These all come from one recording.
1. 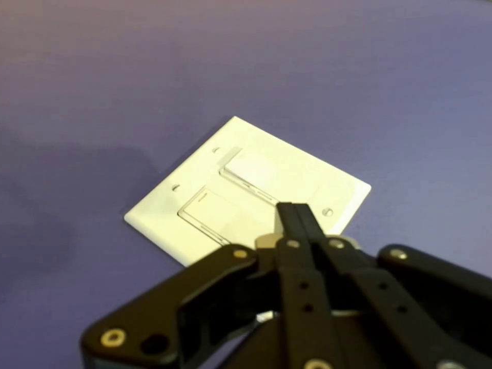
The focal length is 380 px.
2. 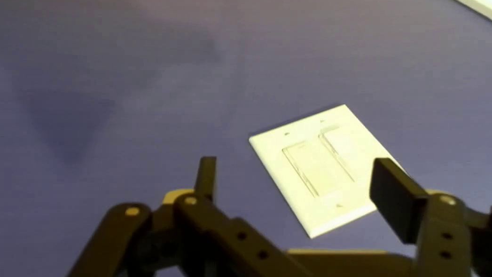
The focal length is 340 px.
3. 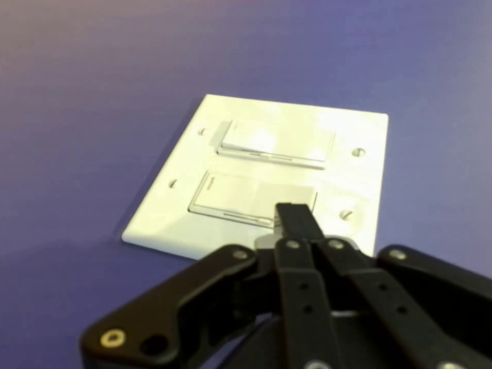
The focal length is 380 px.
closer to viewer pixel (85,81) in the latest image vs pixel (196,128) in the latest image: Pixel (196,128) in the latest image.
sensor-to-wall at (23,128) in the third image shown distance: 0.269 m.
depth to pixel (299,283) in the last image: 0.099 m.
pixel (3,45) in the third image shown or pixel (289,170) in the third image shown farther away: Pixel (3,45) in the third image shown.
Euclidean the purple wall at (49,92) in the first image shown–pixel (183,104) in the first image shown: 0.128 m.
